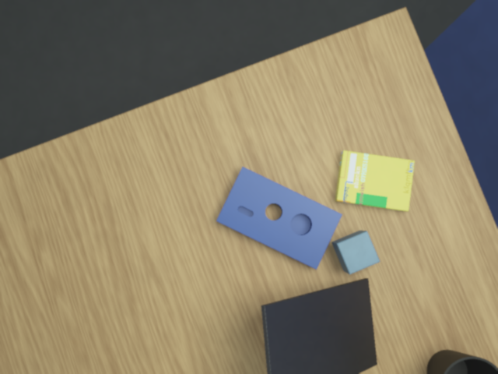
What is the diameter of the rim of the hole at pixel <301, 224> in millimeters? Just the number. 32
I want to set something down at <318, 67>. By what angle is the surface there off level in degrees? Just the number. 0
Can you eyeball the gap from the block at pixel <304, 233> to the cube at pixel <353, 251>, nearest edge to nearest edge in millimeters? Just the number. 6
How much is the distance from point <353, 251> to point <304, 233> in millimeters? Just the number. 81
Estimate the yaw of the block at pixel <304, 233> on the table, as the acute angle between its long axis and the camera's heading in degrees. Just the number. 63
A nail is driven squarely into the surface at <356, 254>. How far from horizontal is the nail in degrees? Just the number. 90
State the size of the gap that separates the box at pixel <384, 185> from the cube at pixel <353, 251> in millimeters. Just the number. 38
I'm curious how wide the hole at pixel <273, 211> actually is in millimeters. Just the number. 26
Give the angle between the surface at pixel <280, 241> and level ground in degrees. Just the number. 0
